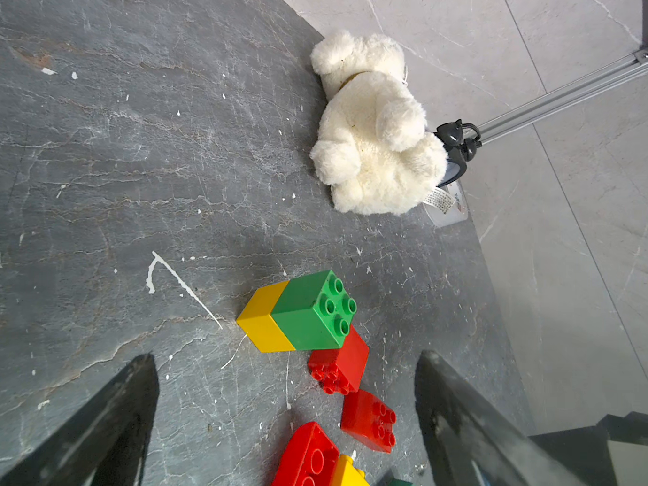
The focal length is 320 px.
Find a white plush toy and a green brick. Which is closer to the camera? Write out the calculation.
White plush toy: pixel (379, 158), depth: about 35.0 cm
Green brick: pixel (313, 311), depth: about 18.7 cm
Compare the depths: 18.7 < 35.0
Answer: green brick
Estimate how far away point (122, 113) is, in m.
0.23
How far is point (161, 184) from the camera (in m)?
0.23
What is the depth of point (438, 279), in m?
0.51
